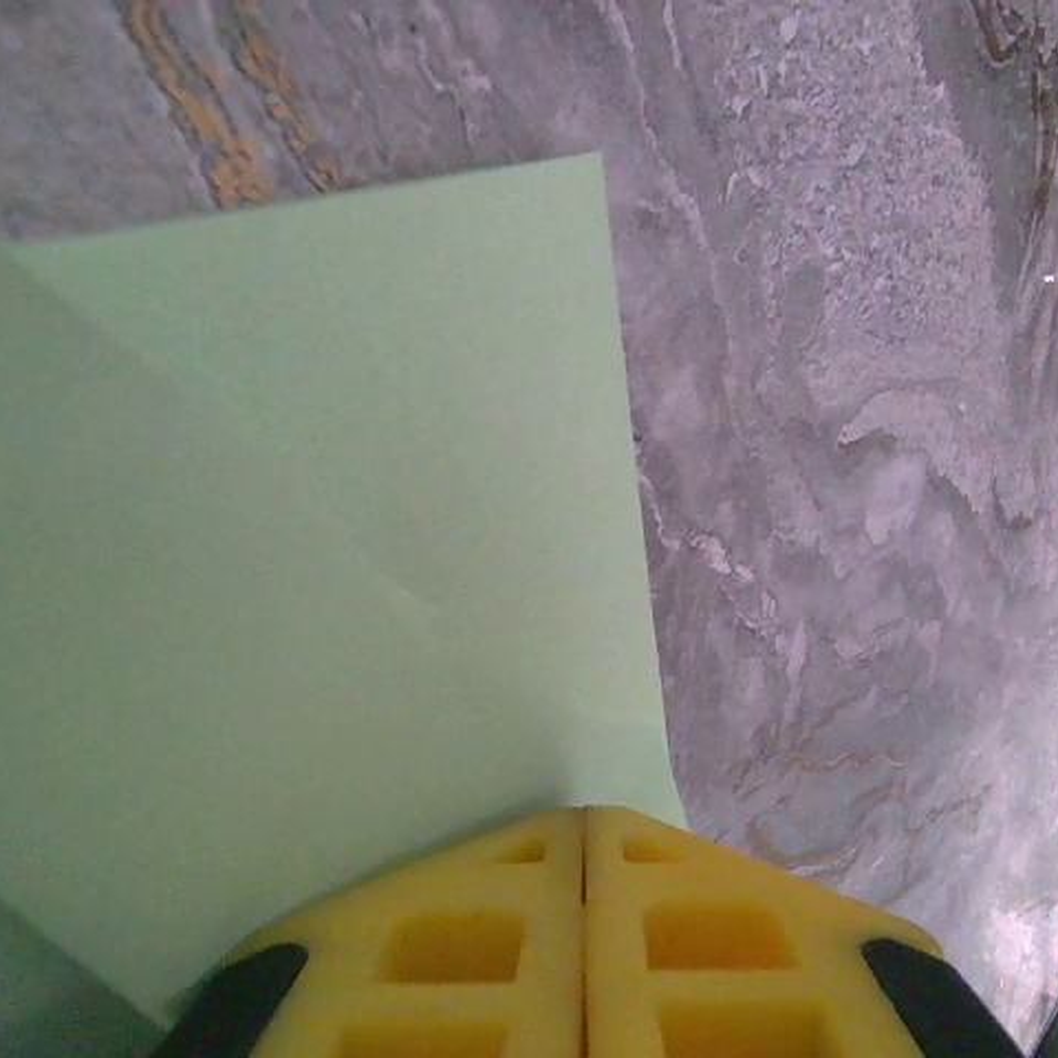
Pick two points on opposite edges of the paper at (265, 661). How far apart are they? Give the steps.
Real size ~ 5.3 cm
Opposite edges: (265, 210), (265, 918)
Apparent size = 918 - 210 = 708 px
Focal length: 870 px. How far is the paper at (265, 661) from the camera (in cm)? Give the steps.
Distance = focal length * real size / apparent size = 870 * 5.3 / 708 = 6.5 cm
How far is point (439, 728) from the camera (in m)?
0.078
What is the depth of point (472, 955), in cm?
7.1
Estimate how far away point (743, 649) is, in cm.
12.0
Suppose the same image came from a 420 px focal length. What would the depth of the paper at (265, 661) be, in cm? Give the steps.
Distance = focal length * real size / apparent size = 420 * 5.3 / 708 = 3.1 cm
